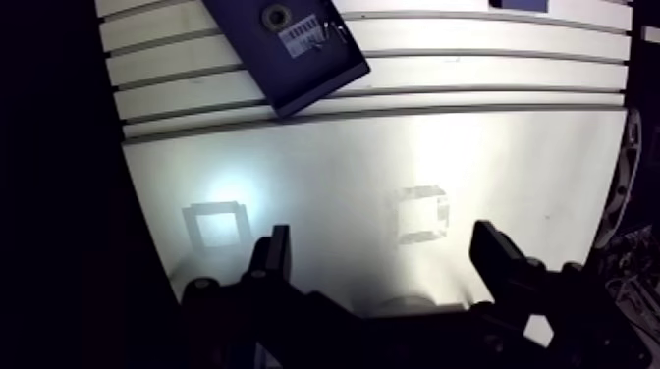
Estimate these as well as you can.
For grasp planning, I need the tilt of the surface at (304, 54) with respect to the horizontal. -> 3°
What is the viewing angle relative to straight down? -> 25°
